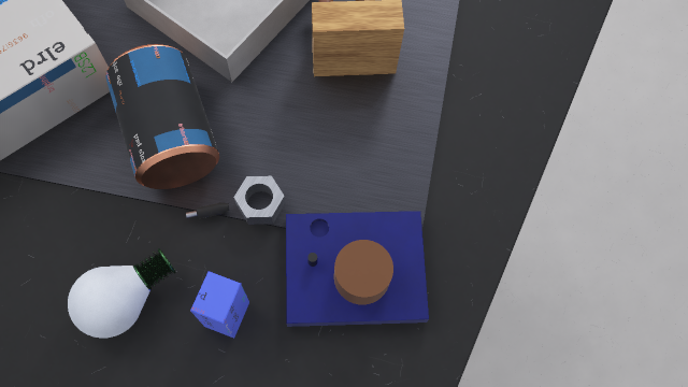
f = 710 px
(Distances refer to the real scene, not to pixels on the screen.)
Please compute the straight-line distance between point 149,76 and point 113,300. 7.5 inches.
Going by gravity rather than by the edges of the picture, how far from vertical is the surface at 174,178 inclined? 0 degrees.
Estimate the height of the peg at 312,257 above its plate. 0.6 inches.
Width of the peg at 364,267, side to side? 1.9 inches.
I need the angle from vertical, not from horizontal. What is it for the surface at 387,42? 0 degrees.
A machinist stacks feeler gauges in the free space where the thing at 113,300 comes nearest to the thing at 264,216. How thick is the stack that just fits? 2.9 inches.
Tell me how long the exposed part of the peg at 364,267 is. 1.2 inches.
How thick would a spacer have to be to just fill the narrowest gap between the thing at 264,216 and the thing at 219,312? 2.5 inches.
